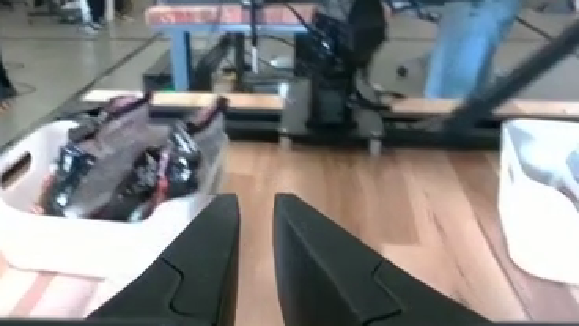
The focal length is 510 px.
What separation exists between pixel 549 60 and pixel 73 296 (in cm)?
54.6

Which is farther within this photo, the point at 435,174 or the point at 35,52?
the point at 35,52

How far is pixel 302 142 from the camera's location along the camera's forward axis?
0.648 m

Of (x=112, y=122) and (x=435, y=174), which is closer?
(x=112, y=122)

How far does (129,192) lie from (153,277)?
0.340 metres

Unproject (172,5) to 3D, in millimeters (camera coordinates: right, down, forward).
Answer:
(-405, -542, 1690)

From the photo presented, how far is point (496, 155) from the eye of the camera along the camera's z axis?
2.100 ft

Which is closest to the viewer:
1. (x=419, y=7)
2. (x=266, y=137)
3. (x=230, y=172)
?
(x=230, y=172)

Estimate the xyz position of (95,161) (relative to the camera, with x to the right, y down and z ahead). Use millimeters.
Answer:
(-151, -1, 378)

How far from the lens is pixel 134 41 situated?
4.622 metres

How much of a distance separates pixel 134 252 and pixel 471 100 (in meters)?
0.451

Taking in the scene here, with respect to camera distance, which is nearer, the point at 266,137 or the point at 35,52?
the point at 266,137

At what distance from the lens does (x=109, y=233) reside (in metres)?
0.379

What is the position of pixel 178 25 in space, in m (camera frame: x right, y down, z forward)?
(-0.377, -0.464, 1.670)

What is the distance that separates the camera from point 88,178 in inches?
14.84

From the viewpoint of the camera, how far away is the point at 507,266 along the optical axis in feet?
1.467

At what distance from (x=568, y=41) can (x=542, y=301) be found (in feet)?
1.029

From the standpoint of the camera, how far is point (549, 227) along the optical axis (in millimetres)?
413

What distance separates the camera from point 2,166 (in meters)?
0.426

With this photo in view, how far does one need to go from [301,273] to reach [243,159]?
0.534 m

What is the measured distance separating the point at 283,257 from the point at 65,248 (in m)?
0.350

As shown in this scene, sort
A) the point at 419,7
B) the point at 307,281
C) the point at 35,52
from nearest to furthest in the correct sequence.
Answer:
the point at 307,281, the point at 419,7, the point at 35,52

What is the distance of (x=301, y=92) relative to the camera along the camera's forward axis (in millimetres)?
729
